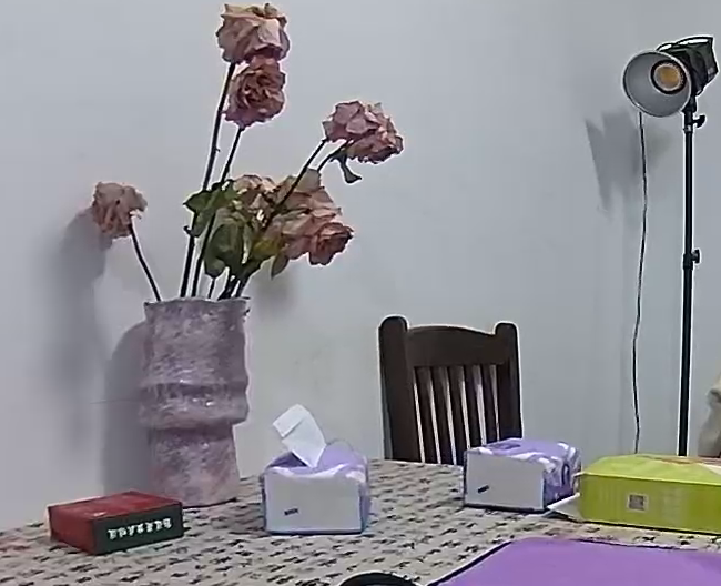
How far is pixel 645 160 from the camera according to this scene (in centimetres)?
212.5

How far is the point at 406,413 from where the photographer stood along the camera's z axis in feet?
4.589

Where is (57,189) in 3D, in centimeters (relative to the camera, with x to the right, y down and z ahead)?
(-35.8, -13.8, 92.7)

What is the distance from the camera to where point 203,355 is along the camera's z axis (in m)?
0.931

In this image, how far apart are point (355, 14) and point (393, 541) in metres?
0.958

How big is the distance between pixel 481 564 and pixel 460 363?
0.936m

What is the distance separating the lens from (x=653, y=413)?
2071 millimetres

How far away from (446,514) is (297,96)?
712 mm

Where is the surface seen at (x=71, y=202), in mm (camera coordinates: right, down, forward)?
(-344, -122, 941)

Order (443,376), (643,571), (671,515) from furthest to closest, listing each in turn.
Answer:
1. (443,376)
2. (671,515)
3. (643,571)

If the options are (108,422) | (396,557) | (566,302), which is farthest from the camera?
(566,302)

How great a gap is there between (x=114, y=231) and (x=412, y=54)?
77.0cm

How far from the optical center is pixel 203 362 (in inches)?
36.59

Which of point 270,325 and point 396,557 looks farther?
point 270,325

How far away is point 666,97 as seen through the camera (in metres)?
1.981

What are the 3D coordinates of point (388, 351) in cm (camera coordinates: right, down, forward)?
(4.8, 9.9, 140.0)

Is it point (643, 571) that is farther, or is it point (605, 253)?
point (605, 253)

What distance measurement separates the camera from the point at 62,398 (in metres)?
0.919

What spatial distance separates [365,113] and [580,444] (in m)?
1.289

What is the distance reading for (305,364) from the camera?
126.3cm

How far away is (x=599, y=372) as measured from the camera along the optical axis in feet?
6.864

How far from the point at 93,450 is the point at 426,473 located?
1.537ft

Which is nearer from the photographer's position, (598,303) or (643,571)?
(643,571)
